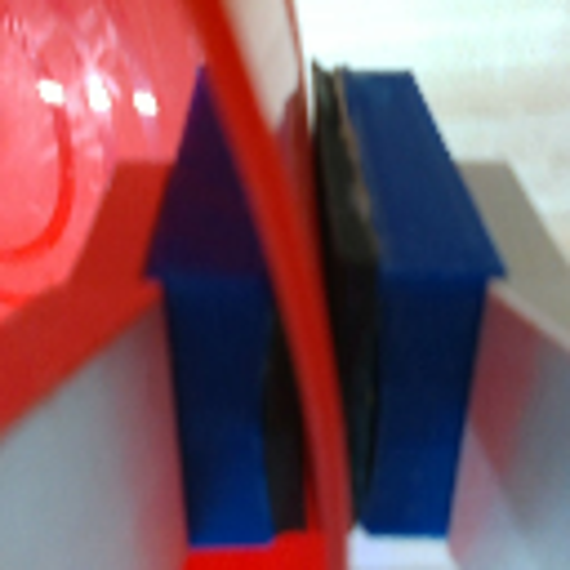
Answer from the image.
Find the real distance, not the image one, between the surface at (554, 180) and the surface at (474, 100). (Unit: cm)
4
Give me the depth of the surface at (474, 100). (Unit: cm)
19
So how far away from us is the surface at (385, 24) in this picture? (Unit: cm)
18
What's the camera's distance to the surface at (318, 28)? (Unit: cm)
18
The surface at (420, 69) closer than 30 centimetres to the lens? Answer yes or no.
Yes
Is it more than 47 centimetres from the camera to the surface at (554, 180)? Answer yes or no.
No
